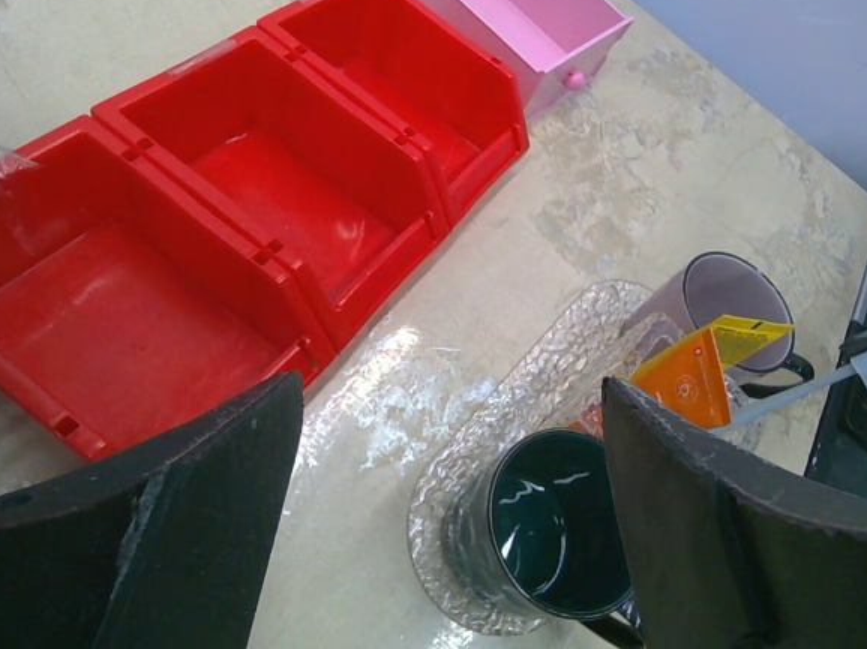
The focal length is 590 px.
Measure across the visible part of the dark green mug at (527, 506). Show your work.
Physical size ≈ 7.6 cm
Edges: (516, 443), (548, 614)
Size in pixels = √((548 - 516)² + (614 - 443)²) = 174 px
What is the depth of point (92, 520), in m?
0.067
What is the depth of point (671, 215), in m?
0.545
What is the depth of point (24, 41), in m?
0.398
